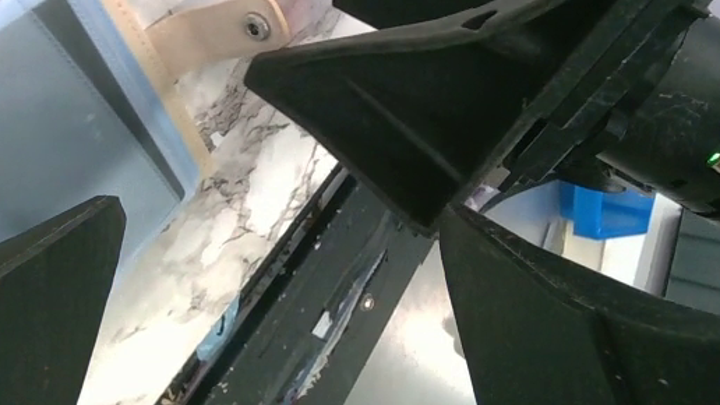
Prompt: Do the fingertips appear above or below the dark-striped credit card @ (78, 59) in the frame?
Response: Below

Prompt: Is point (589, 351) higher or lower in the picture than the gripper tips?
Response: Lower

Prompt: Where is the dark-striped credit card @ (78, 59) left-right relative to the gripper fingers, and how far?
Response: Left by 5.9 cm

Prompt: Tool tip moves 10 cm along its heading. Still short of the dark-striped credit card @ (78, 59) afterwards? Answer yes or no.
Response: No

